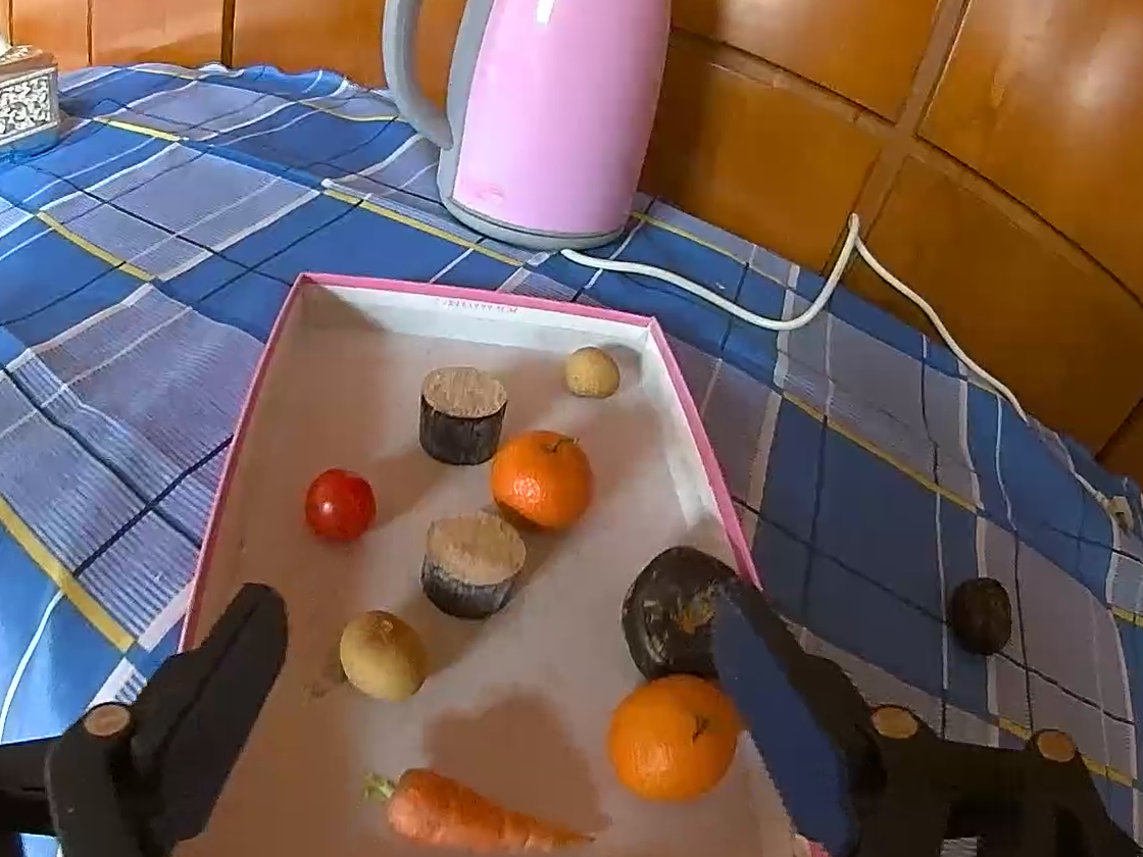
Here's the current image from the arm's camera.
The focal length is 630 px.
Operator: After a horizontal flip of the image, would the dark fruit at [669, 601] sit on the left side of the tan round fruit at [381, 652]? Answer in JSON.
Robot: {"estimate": "yes"}
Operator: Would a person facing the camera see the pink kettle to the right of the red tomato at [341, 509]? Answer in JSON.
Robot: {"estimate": "no"}
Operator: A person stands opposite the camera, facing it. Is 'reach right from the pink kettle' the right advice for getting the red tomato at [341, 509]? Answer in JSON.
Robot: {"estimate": "yes"}
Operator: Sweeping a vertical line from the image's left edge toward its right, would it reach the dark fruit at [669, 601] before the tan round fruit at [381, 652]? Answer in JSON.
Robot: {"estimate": "no"}
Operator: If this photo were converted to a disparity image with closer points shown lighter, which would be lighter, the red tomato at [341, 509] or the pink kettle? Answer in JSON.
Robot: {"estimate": "the red tomato"}
